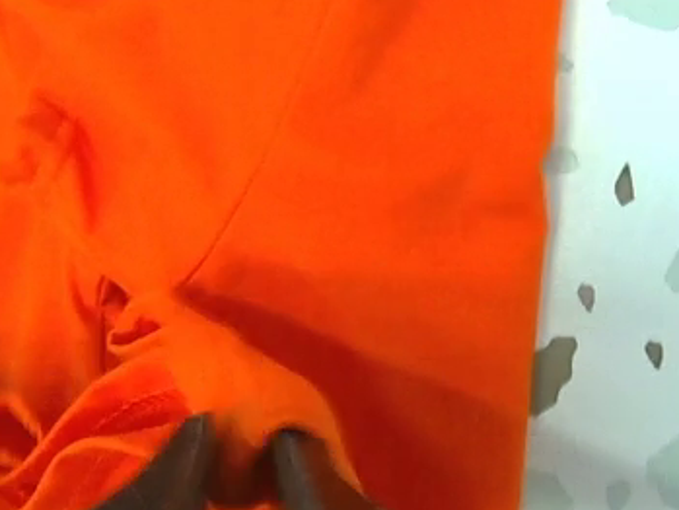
distance from camera to the spot at (x=471, y=279) (mm)? Answer: The spot at (x=471, y=279) sits about 193 millimeters away.
500 millimeters — is the spot at (x=584, y=254) closer than that to the camera? Answer: yes
The spot at (x=22, y=318) nearer to the lens than the spot at (x=633, y=113)? Answer: no
Measure the straight-line distance from the spot at (x=471, y=279) to the spot at (x=467, y=109). In mm, please. Answer: Straight line: 41 millimeters.
If I'm looking through this camera, how far away is the spot at (x=432, y=246) (mm)? Answer: Its depth is about 196 millimeters.
The spot at (x=602, y=36) — depth (mm)? Answer: Close to 189 millimeters.
Work out how far the spot at (x=467, y=109) is from the camera's viewpoint. In mm, please. Answer: Depth: 194 millimeters.
